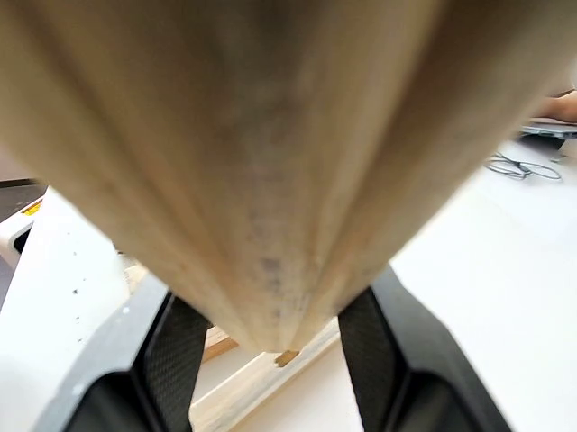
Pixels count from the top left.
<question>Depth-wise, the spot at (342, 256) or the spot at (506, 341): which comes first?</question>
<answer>the spot at (342, 256)</answer>
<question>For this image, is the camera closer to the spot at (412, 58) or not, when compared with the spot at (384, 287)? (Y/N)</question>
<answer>Y</answer>
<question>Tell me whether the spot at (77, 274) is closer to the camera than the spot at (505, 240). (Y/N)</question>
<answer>Y</answer>
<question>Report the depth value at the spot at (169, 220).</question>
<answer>5.2 centimeters</answer>
